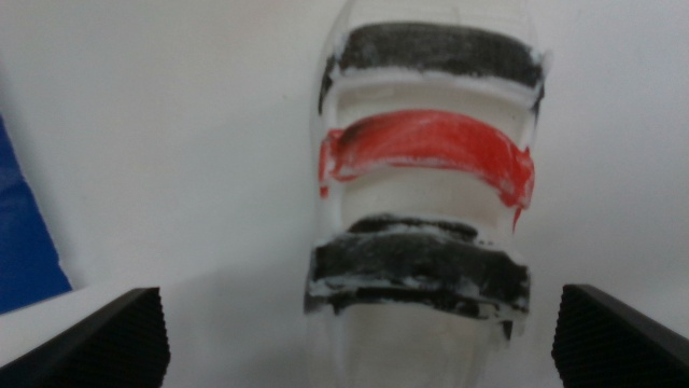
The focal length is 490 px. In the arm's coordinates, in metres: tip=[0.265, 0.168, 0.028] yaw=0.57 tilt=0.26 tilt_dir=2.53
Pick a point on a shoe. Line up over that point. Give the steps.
Shoe: at (425, 205)
Where the gripper would land: (371, 322)
Error right in the image: about 0.013 m
Error up in the image: about 0.029 m
Image right, in the arm's axes = (cos(yaw), sin(yaw)) = (cos(0.57), sin(0.57)) = (0.842, 0.540)
Image up, in the arm's axes = (-sin(yaw), cos(yaw)) = (-0.540, 0.842)
Move = error right * image right + error up * image up = 0.013 * (0.842, 0.540) + 0.029 * (-0.540, 0.842) = (-0.005, 0.031) m
Target = tip + move = (0.265, 0.168) + (-0.005, 0.031) = (0.260, 0.199) m
Length of the move = sqrt((-0.005)^2 + 0.031^2) = 0.031 m
Lined up before moving (within 0.02 m)? 0.031 >= 0.02, so no
